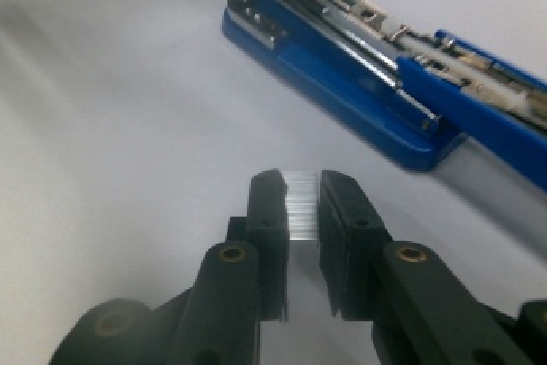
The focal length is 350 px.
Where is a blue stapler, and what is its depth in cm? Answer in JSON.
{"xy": [416, 88], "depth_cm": 12.4}
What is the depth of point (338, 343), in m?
0.103
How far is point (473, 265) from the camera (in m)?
0.114
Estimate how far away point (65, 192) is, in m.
0.137
